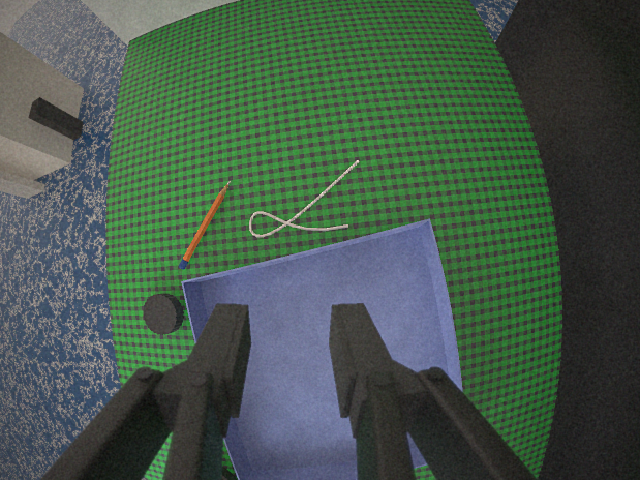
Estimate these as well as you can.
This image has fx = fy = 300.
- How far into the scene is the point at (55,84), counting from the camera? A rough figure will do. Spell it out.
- One hundred twenty-four centimetres
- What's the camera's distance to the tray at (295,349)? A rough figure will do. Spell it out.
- Thirty-four centimetres
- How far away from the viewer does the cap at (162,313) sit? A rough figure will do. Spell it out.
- Thirty-four centimetres
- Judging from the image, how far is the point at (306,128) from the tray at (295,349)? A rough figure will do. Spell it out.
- Twenty-seven centimetres
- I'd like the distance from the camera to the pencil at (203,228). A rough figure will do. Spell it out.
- Thirty-five centimetres
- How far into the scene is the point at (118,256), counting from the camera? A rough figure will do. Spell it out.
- Thirty-seven centimetres
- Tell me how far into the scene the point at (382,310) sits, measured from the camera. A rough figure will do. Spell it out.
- Thirty-three centimetres
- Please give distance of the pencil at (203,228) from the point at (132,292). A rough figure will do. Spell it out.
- Fifteen centimetres
